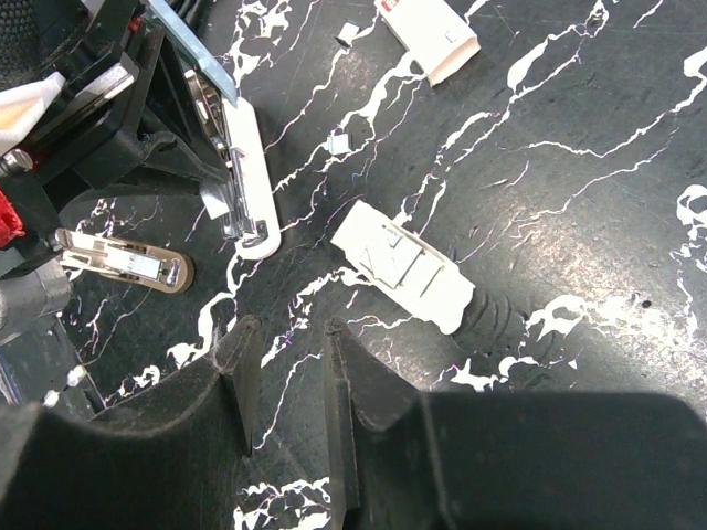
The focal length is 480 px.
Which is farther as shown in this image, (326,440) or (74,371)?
(74,371)

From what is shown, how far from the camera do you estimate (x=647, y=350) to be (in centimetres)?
21.7

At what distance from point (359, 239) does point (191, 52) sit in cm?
13.7

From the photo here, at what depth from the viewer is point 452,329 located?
23.9 cm

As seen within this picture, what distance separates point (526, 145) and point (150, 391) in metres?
0.217

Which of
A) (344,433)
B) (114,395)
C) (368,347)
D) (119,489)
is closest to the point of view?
(119,489)

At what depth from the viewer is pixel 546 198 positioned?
0.782ft

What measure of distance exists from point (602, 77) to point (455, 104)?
0.068m

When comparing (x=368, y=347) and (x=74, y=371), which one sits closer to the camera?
(x=368, y=347)

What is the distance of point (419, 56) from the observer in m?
0.249

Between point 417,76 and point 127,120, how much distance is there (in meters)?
0.175

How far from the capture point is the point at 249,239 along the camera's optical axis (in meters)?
0.279

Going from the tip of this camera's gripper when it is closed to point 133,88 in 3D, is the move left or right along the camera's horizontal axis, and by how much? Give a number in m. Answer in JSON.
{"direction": "left", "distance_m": 0.053}

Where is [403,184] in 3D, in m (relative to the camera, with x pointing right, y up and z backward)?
(0.027, 0.044, -0.265)

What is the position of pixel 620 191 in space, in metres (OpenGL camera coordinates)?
(0.121, 0.033, -0.227)

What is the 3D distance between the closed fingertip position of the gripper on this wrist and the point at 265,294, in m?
0.146

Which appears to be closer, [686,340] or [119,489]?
[119,489]

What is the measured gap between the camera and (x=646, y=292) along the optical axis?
0.219 m

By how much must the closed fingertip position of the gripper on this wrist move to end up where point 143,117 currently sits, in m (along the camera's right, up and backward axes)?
(-0.055, 0.072, -0.018)

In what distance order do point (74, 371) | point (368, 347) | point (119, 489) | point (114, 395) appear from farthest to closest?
point (74, 371) → point (114, 395) → point (368, 347) → point (119, 489)

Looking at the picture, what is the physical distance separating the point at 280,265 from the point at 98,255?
0.423 feet

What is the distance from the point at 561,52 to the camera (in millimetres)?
243

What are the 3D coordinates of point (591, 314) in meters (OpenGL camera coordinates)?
(0.108, -0.022, -0.226)

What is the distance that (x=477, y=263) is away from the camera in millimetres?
247

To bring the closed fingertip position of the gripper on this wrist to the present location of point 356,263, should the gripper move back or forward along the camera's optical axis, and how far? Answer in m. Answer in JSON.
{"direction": "forward", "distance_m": 0.114}

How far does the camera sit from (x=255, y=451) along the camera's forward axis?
0.281 m

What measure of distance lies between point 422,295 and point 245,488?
6.24 inches
